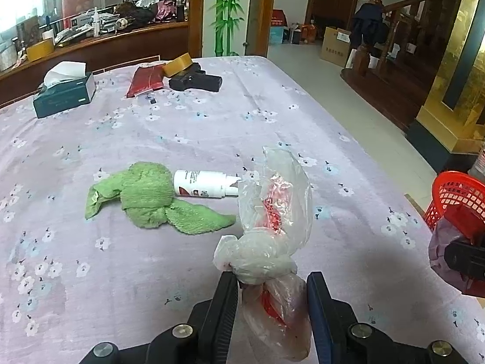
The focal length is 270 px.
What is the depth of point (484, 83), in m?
1.21
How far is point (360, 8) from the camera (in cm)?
212.9
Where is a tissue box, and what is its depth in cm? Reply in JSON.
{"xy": [64, 92], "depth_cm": 41.2}
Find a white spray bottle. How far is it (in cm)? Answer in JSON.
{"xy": [204, 183], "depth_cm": 29.7}
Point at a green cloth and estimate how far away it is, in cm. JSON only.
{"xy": [152, 199], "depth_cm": 24.2}
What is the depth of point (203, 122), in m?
0.43
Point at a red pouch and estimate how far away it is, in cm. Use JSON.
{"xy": [144, 78], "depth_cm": 51.6}
